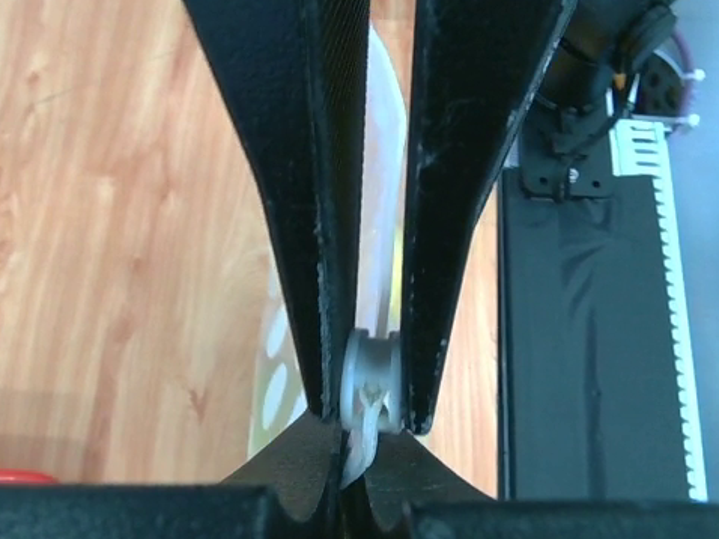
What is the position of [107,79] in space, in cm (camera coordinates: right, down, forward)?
(-20.0, -15.0, 47.0)

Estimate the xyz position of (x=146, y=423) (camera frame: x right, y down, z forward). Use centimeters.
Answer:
(-14.2, 10.3, 38.2)

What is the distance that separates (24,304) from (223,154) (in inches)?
7.04

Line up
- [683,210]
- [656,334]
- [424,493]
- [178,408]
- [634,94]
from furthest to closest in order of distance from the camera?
[634,94]
[683,210]
[656,334]
[178,408]
[424,493]

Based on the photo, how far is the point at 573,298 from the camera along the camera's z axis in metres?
0.42

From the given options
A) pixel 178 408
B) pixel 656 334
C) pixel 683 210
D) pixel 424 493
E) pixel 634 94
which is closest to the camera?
pixel 424 493

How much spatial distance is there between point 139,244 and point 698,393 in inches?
16.15

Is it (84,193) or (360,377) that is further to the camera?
(84,193)

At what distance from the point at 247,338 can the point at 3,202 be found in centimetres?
21.0

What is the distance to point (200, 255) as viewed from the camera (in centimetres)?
42.4

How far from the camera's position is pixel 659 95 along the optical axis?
1.586ft

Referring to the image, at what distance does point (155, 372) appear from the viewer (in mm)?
394

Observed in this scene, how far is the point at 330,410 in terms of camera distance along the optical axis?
9.3 centimetres

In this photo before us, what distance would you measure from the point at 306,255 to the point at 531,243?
0.39m

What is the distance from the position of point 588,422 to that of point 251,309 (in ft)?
0.80

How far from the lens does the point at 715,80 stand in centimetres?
49.4

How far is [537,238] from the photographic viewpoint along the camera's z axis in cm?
43.9

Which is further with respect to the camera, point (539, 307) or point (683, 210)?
point (683, 210)

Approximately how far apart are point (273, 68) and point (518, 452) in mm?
375

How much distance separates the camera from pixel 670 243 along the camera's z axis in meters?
0.44

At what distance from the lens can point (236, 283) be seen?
1.373 ft

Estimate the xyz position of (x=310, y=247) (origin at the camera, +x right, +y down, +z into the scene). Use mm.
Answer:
(-6, -2, 68)

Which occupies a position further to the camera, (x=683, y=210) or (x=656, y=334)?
(x=683, y=210)
